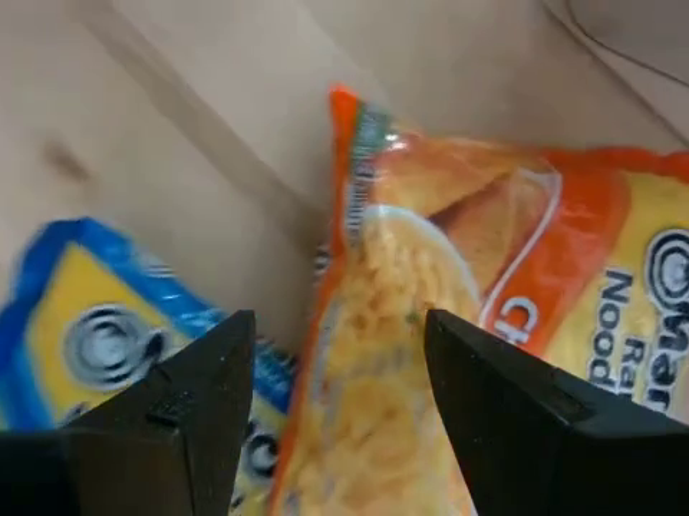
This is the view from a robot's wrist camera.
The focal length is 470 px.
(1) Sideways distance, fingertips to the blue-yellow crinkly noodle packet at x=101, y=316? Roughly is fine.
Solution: From here, 7 cm to the left.
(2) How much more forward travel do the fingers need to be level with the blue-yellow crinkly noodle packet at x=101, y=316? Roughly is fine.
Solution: 2 cm forward.
